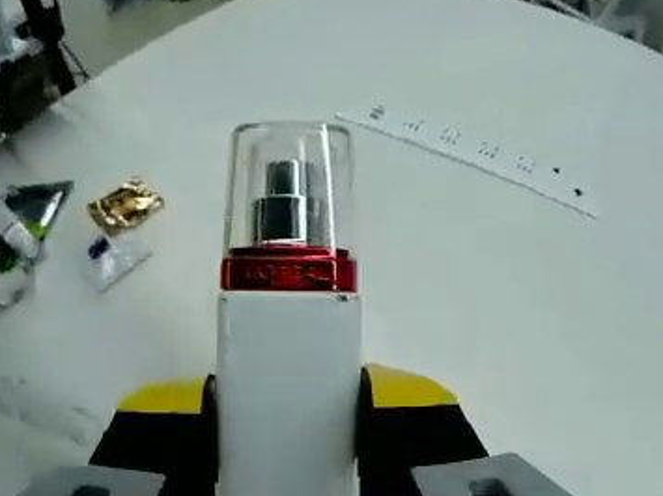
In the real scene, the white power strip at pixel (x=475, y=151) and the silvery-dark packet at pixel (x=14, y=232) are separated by 0.47 m, point to point.
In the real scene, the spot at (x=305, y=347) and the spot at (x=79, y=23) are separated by 2.27 m, point to point.
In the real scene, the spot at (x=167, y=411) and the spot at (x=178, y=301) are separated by 0.22 m, point to point.
